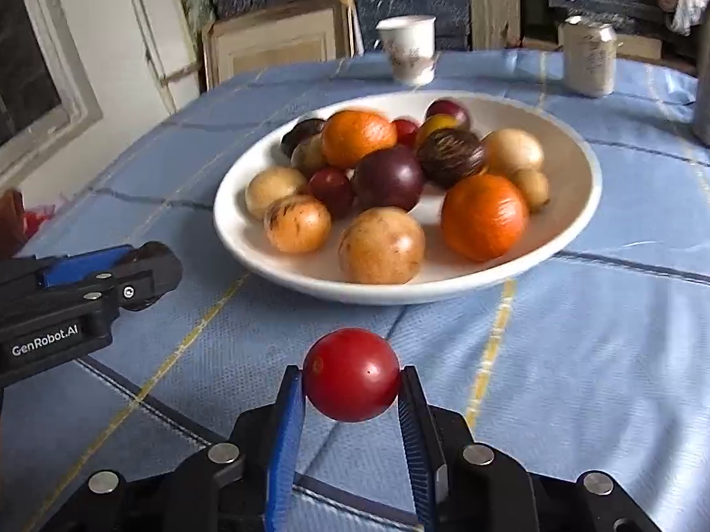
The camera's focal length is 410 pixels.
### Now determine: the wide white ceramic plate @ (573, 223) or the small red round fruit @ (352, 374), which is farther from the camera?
the wide white ceramic plate

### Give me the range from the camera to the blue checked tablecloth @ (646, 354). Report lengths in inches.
6.1 in

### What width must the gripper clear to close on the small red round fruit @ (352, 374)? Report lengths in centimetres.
3.0 cm

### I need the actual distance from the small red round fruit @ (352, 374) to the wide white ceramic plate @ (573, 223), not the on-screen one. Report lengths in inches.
5.4 in

